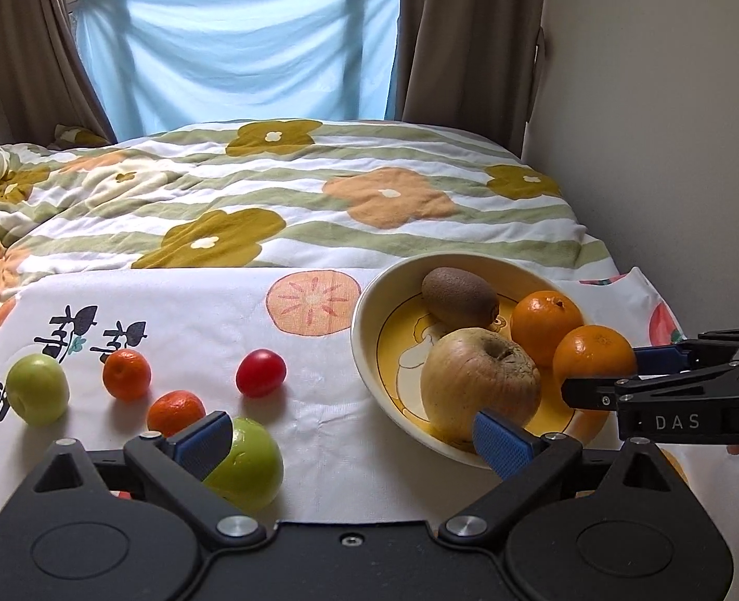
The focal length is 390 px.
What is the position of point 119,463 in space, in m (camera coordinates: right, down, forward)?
(-0.065, 0.041, 0.079)

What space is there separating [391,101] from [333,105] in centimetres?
23.3

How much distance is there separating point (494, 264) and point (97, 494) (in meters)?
0.33

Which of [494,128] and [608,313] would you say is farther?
[494,128]

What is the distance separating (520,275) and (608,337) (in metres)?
0.13

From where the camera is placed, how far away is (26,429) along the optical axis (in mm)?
198

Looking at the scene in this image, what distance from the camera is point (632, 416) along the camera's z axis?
0.13 m

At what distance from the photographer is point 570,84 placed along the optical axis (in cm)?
99.2

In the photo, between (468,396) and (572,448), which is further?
(468,396)

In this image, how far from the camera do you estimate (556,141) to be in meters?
1.14

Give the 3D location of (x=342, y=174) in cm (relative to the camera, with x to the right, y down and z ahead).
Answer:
(-6.2, -30.8, 91.1)

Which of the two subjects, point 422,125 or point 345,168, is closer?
point 345,168

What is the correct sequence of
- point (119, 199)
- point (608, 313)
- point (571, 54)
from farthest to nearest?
1. point (571, 54)
2. point (119, 199)
3. point (608, 313)

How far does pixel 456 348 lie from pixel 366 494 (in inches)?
3.93

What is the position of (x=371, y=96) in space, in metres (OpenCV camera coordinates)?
(0.014, -0.831, 1.427)

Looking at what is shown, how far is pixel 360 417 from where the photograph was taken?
246mm

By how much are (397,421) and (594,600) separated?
17.5cm

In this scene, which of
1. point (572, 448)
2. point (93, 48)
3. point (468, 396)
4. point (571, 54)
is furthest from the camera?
point (93, 48)

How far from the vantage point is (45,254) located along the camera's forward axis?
2.160ft

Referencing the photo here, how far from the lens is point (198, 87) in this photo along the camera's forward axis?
1.27 metres

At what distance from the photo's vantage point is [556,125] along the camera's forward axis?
1.12m

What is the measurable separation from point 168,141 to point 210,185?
15.04 inches

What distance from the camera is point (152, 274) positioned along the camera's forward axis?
1.116 ft
